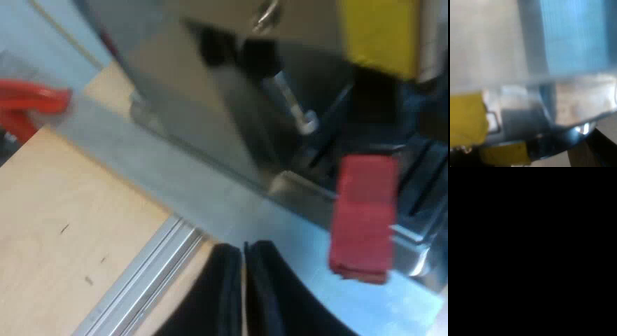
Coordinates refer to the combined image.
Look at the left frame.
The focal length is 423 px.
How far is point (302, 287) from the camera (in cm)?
8.9
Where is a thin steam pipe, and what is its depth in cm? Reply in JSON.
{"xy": [294, 105], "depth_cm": 29.4}
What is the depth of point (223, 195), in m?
0.35
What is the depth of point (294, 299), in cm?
8.4
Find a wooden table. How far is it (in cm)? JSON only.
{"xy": [63, 231], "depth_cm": 43.6}
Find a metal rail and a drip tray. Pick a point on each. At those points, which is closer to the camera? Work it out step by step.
Metal rail: at (140, 273), depth: about 36.4 cm
Drip tray: at (420, 203), depth: about 29.3 cm
Comparison: 29.3 < 36.4
Closer to the camera: drip tray
